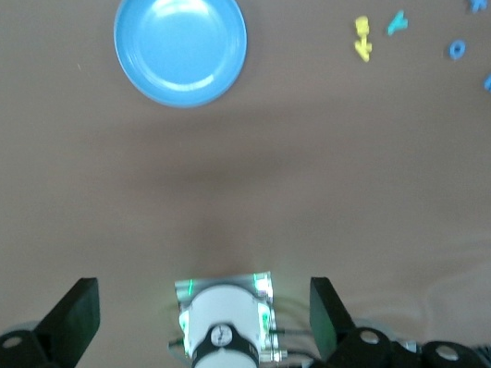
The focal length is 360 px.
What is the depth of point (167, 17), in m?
0.542
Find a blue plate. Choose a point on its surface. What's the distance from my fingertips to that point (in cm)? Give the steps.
Where the fingertips would meet: pixel (206, 285), depth: about 16.4 cm
Blue plate: pixel (179, 21), depth: about 54.5 cm
Ahead = object depth - fingertip depth = 54.5 - 16.4 = 38.1 cm
Right of the fingertips: about -6.4 cm
Down from the fingertips: about -25.8 cm
Straight-line distance = sqrt(ahead^2 + right^2 + down^2) = sqrt(38.1^2 + (-6.4)^2 + (-25.8)^2) = 46.5 cm
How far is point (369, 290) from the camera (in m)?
0.740
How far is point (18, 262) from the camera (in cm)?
68.7
